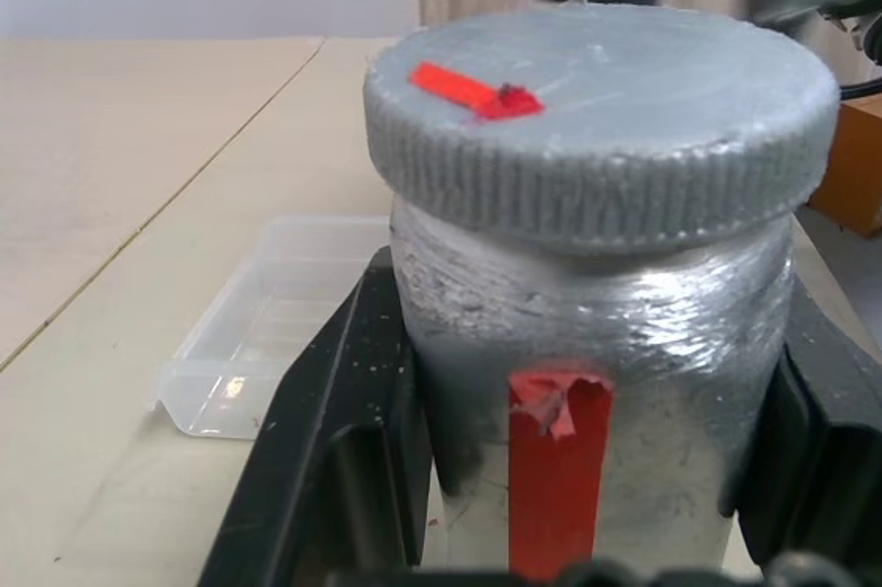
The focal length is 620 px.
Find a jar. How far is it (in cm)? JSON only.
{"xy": [535, 273], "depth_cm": 5.6}
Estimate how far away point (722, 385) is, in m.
0.06
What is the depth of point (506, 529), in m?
0.07
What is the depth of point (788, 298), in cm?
6.4
